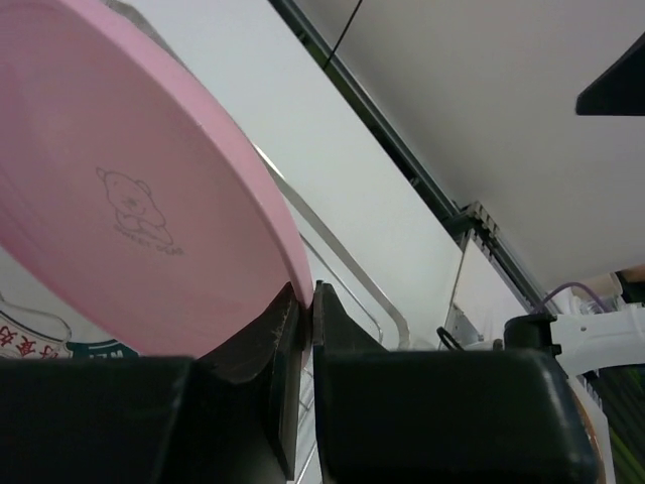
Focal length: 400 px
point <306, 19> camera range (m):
0.85
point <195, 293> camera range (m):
0.18
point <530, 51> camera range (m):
0.73
